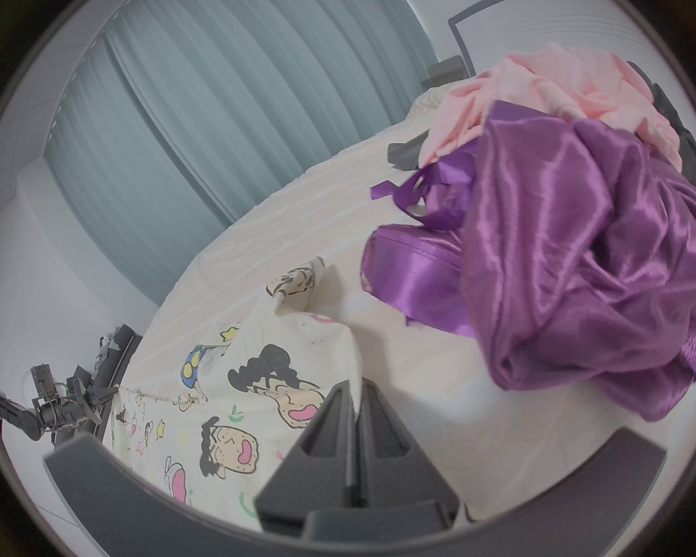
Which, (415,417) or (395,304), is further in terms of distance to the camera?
(395,304)

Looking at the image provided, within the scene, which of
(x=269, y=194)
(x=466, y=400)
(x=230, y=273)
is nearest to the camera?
(x=466, y=400)

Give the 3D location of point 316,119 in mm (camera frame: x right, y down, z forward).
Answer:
(-181, -922, 927)

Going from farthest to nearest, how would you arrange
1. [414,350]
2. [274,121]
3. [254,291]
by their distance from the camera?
[274,121] → [254,291] → [414,350]

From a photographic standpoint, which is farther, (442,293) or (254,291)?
(254,291)

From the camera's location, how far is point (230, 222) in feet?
4.119

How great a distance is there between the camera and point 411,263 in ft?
0.301

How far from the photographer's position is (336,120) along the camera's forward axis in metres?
0.938

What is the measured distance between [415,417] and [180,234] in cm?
181.4

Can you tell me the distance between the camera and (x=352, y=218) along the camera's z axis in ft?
0.722

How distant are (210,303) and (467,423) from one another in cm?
36.4

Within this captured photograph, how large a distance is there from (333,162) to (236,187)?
0.855m

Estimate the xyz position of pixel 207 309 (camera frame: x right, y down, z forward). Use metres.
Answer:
(-0.233, 0.051, 0.277)

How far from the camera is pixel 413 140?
0.231m

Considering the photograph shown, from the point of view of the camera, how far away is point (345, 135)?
0.996 m

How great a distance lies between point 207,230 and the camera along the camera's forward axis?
1.228 meters

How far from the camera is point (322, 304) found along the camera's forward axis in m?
0.142

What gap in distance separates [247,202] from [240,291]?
121.2 centimetres

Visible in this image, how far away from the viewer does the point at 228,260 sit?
1.367 feet

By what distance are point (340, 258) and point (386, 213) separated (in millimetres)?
68

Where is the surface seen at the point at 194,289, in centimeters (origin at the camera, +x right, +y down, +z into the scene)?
(-41.4, 2.9, 43.9)

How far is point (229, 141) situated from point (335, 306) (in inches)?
54.17
